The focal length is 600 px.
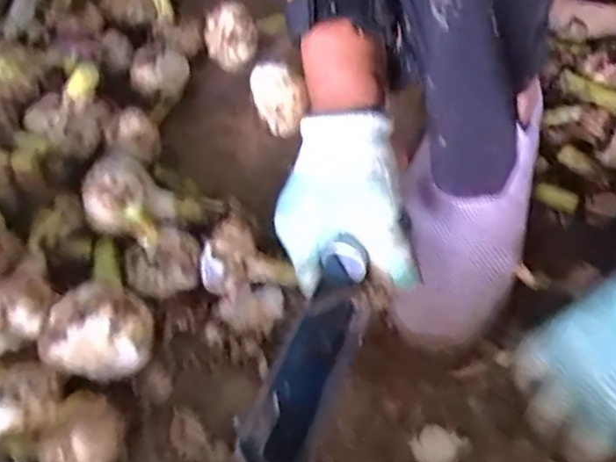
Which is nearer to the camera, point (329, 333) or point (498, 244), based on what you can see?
point (329, 333)

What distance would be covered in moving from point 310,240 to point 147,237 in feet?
0.419

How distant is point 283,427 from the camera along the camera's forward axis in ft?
0.893

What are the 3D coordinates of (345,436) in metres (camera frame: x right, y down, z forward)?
(0.023, 0.125, 0.372)

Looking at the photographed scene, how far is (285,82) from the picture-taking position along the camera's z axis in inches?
18.59

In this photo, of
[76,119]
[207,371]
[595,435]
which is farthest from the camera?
[76,119]

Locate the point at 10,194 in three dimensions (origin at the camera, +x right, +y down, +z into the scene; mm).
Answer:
(-207, -26, 432)

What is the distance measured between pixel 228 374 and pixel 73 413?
9.5 centimetres

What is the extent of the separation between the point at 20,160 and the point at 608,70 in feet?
1.449

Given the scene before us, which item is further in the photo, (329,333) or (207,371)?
(207,371)

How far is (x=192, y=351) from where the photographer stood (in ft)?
1.358

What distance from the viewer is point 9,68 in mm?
441

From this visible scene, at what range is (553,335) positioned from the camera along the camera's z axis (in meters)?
0.318

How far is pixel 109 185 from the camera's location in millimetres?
437

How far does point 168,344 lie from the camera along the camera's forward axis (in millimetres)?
409

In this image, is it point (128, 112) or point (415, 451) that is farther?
point (128, 112)

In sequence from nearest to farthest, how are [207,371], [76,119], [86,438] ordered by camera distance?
[86,438] < [207,371] < [76,119]

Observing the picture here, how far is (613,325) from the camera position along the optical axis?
296 mm

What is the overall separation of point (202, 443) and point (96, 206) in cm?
17.9

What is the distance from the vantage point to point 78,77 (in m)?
0.429

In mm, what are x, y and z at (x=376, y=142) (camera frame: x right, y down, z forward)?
(37, -47, 318)

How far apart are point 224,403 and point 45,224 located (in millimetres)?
172

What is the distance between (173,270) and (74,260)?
0.078 meters
